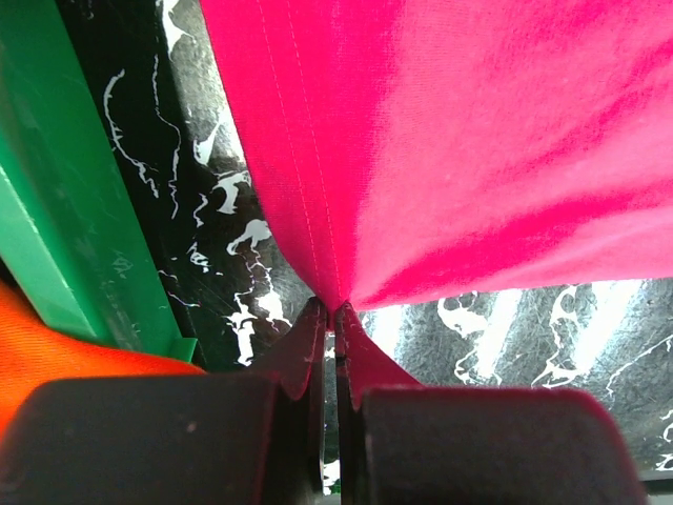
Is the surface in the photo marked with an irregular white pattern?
Yes, the dark surface has irregular white markings.
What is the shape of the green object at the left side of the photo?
Long and straight-edged, like a bar
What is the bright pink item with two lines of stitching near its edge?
It is a piece of fabric, such as a cloth or a garment.
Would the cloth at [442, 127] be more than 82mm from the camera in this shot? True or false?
true
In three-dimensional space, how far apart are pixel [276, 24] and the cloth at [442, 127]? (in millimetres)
57
